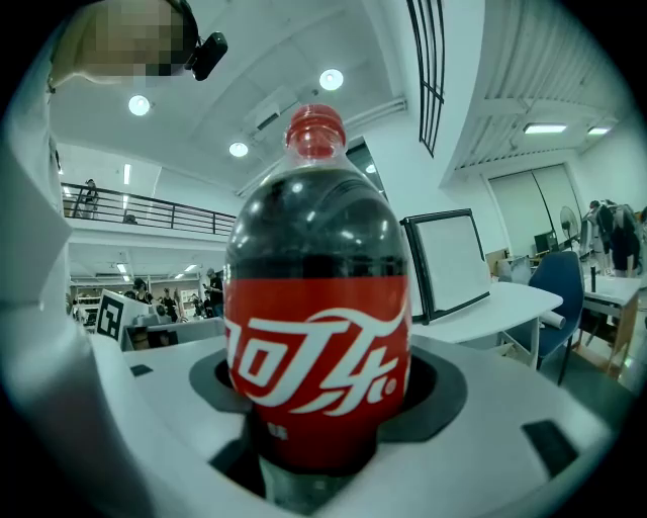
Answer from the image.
(1) How far are the spot at (441, 319) and the spot at (190, 206) from each other? (Unit: m)
Solution: 5.30
(2) How far are the spot at (387, 126) and the spot at (438, 158) from each other? (Unit: m)
Solution: 1.67
(3) How far are the spot at (429, 134) and the spot at (243, 151) from each other? (Unit: m)
Solution: 4.69
(4) Camera distance of the spot at (429, 134)? (Unit: m)
Solution: 2.20
(5) The spot at (243, 151) vs the spot at (441, 319): is the first one farther from the camera?
Solution: yes
